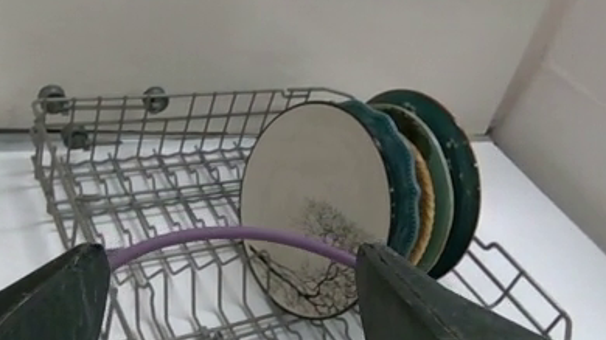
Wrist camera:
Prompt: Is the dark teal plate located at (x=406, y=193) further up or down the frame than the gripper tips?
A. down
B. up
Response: B

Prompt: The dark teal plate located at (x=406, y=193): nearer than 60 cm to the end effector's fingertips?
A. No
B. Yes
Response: B

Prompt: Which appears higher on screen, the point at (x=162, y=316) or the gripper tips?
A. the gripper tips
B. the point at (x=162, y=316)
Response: A

